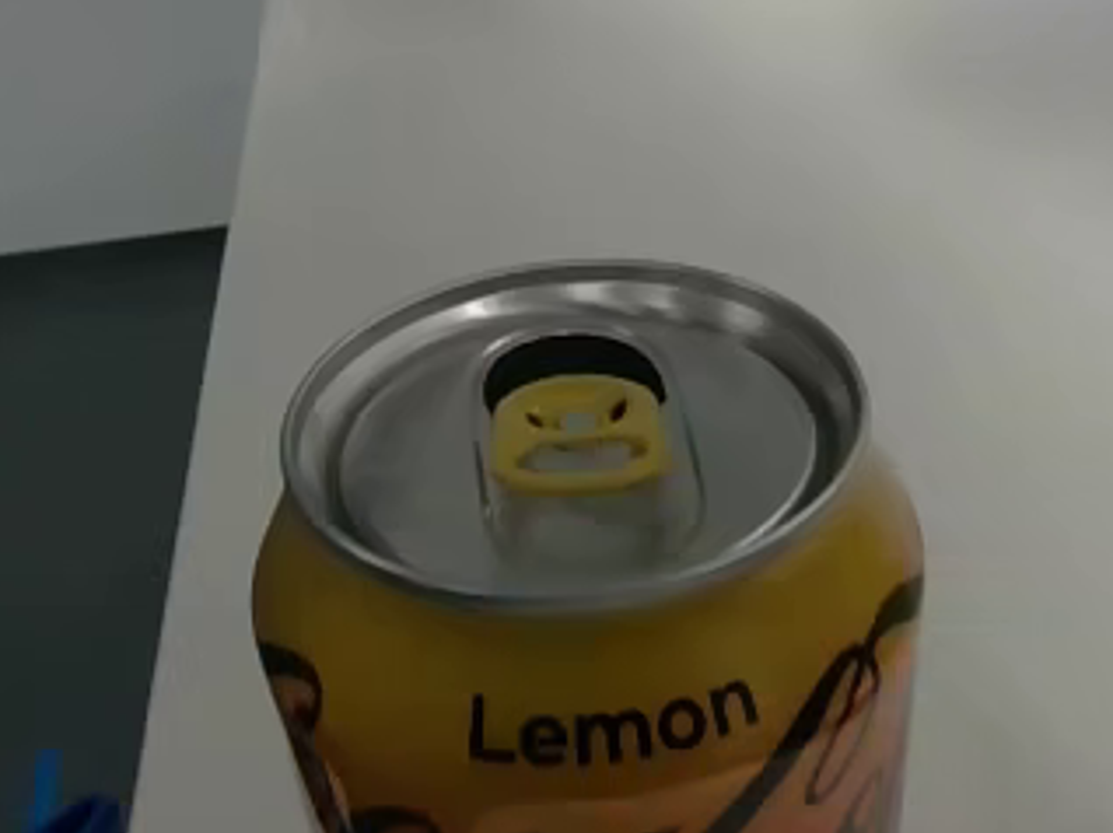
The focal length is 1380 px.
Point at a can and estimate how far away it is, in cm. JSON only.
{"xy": [589, 687], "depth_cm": 11.0}
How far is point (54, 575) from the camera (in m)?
1.52
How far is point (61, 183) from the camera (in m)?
2.08
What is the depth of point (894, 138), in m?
0.47
